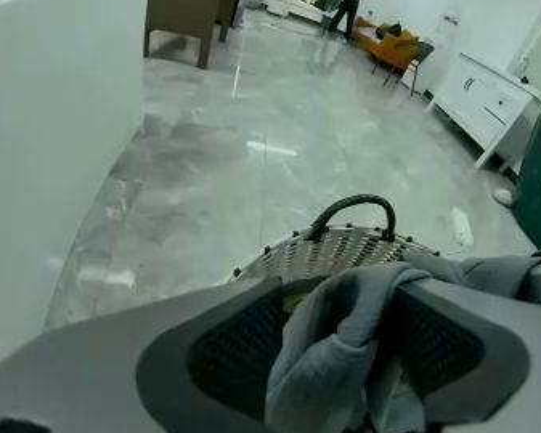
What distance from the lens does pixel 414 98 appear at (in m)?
2.35

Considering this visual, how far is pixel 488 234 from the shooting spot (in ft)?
3.28

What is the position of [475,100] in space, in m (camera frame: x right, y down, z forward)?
(1.795, -0.971, 1.467)

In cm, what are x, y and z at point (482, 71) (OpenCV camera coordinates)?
(182.4, -121.8, 133.0)

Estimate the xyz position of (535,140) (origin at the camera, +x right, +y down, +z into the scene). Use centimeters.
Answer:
(162.9, -38.6, 88.9)

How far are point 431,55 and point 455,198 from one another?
2.49 metres

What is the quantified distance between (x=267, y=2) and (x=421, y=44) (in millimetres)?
3510

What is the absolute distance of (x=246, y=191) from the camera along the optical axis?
865 millimetres

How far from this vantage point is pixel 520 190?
1.09 meters

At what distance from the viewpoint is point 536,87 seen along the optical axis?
1.18 meters

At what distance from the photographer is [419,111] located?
2059 mm

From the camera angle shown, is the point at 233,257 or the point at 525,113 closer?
the point at 233,257

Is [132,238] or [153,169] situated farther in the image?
[153,169]

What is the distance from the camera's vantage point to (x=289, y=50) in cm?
220.4

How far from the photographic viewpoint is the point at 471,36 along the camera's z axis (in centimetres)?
172.4

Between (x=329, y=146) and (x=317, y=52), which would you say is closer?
(x=329, y=146)

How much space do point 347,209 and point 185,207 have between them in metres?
0.57

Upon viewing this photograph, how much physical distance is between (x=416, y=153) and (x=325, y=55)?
76.77 inches

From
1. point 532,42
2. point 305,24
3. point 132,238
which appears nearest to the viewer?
point 132,238

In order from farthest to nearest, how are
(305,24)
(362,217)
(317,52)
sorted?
(305,24)
(317,52)
(362,217)

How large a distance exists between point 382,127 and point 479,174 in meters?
0.93

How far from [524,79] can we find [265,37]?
2.68 m

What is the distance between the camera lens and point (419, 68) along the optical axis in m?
2.42
